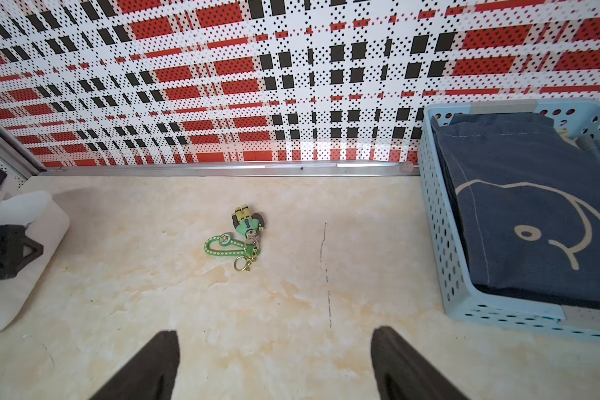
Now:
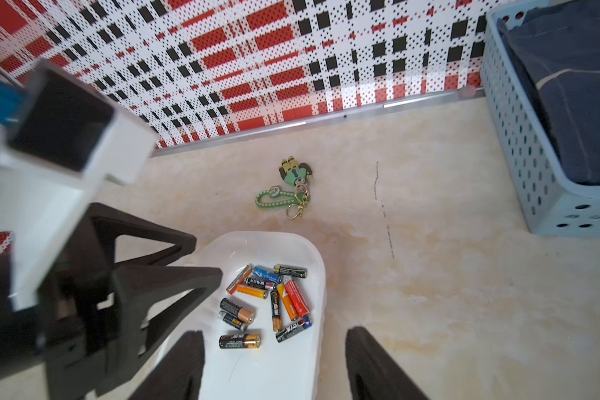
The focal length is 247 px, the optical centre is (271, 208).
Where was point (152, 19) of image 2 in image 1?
[112, 42]
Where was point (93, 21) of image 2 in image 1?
[42, 29]
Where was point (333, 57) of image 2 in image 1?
[295, 114]
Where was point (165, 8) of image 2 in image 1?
[129, 36]
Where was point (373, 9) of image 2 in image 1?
[333, 82]
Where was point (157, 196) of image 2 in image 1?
[96, 223]
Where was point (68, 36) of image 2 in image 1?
[8, 37]
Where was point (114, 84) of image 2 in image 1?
[60, 94]
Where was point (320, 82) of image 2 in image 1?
[281, 132]
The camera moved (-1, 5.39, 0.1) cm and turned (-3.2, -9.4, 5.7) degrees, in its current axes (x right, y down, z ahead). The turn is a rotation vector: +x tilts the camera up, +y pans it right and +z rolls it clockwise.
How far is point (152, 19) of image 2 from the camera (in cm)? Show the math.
Match in image 1: (112, 42)
Lens distortion: small, but non-square pixels can throw off triangulation
Depth by eye ≈ 43.2 cm
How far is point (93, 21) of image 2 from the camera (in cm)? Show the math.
Match in image 1: (42, 29)
Lens distortion: small, but non-square pixels can throw off triangulation
Depth by eye ≈ 45.1 cm
